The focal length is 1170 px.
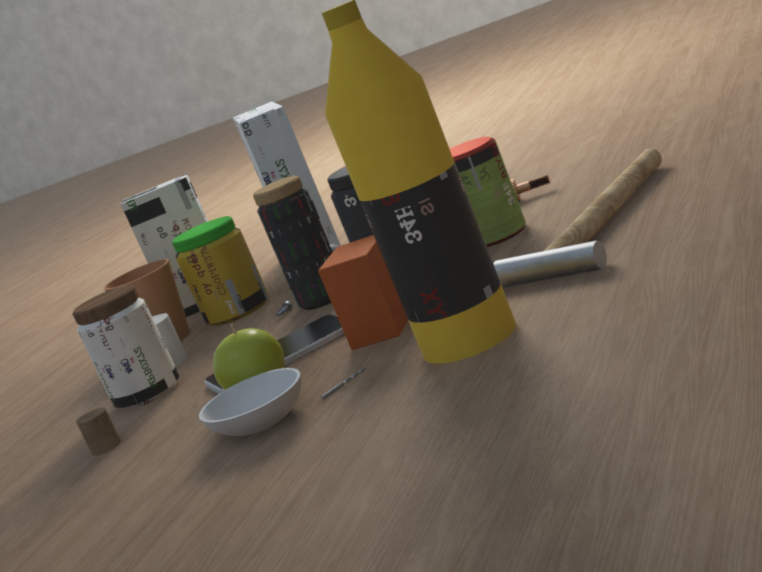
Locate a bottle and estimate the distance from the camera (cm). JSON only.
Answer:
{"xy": [412, 195], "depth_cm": 96.2}

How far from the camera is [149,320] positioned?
1249 millimetres

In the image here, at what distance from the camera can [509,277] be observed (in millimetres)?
1128

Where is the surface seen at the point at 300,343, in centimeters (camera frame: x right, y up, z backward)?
(-8.3, -6.0, -120.7)

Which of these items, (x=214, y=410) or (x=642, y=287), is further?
(x=214, y=410)

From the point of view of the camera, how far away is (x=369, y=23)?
4265 mm

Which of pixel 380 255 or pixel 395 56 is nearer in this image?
pixel 395 56

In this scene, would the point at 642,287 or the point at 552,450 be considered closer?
the point at 552,450

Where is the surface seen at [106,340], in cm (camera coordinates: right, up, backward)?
(-28.7, -5.7, -122.1)

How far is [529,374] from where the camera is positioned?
0.911m

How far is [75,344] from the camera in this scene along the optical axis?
5.520ft

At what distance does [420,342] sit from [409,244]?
0.098 m

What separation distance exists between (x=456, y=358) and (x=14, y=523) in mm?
424

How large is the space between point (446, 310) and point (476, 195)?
32.8cm

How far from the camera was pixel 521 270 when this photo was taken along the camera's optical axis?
1118mm

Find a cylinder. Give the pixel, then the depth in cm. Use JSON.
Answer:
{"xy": [98, 431], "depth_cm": 113.6}

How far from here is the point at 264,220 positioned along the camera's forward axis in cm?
132.5

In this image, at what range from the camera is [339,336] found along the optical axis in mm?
1202

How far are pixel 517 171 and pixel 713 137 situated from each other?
31.8 centimetres
